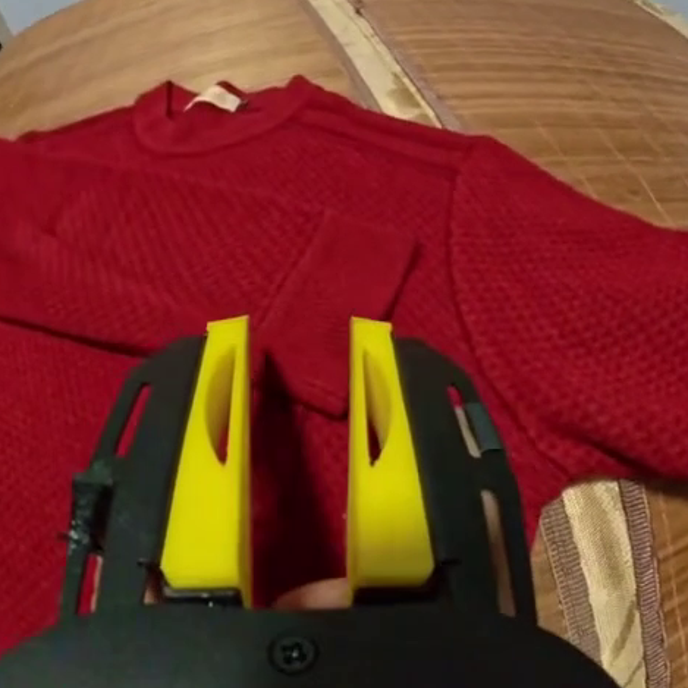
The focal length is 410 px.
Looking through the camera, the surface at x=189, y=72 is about 41.9 cm away.
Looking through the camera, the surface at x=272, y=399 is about 21.2 cm away.
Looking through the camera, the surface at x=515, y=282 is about 22.9 cm away.
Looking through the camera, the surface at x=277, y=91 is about 35.1 cm away.
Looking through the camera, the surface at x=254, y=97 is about 35.9 cm away.
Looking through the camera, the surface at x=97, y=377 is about 22.6 cm away.
